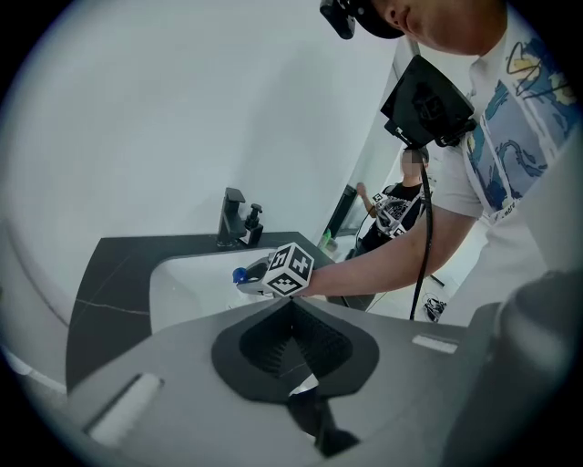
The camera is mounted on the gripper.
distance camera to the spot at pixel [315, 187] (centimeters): 67
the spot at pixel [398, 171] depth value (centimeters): 191
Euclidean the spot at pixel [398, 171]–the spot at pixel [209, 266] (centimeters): 282
